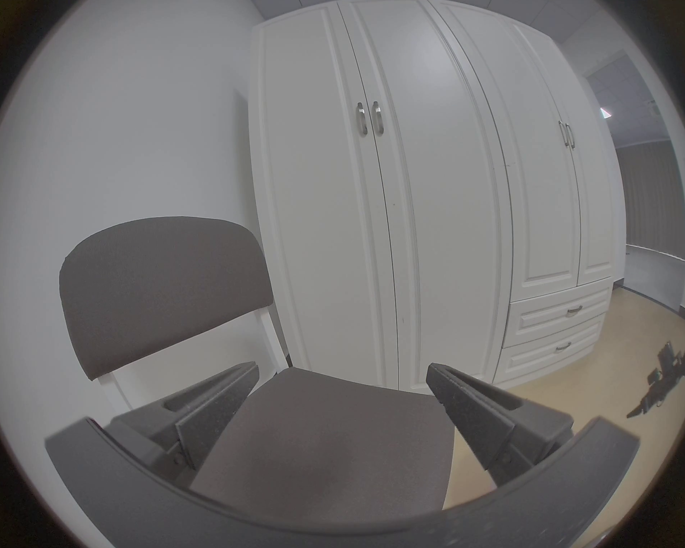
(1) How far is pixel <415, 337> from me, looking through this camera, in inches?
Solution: 22.3
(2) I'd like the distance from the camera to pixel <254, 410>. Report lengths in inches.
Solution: 10.8
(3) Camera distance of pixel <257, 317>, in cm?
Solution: 39.5
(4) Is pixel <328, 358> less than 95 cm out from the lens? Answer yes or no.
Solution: yes
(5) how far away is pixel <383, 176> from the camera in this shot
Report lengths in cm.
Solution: 47.5
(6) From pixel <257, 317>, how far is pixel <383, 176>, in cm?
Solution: 48.6
